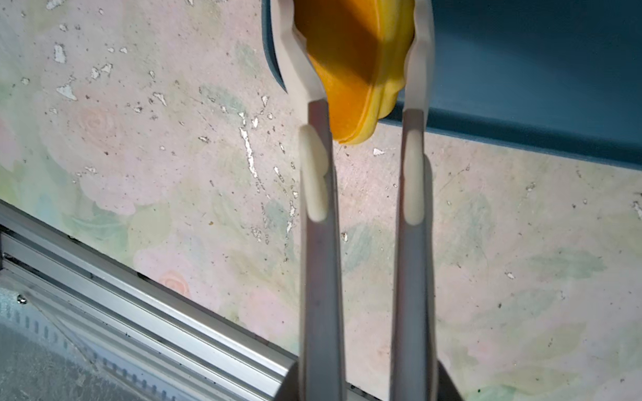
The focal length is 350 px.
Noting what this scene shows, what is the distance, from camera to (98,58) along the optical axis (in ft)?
0.82

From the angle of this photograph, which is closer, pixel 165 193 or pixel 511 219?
pixel 511 219

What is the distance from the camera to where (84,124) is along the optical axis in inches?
10.94

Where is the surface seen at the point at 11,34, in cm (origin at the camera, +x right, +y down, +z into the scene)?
(-21.1, -10.9, 26.6)

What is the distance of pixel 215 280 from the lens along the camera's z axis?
30.1 cm

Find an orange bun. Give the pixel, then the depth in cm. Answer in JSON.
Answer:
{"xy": [356, 11], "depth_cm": 12.2}

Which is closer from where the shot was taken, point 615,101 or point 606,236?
point 615,101

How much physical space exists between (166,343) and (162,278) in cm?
7.2

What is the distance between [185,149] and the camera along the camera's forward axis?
25.9 centimetres

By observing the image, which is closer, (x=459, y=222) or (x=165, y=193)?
(x=459, y=222)

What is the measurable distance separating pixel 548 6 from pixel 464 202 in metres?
0.11

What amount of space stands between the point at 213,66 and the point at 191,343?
9.15 inches

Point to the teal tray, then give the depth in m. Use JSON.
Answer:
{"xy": [612, 11], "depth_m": 0.146}

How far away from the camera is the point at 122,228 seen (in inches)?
12.22

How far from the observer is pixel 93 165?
0.957 feet

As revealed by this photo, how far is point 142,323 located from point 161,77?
21.6cm

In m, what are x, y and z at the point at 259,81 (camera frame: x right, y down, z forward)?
(-0.037, -0.069, 0.221)

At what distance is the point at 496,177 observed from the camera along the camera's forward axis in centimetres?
19.7

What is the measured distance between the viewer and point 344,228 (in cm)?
24.4
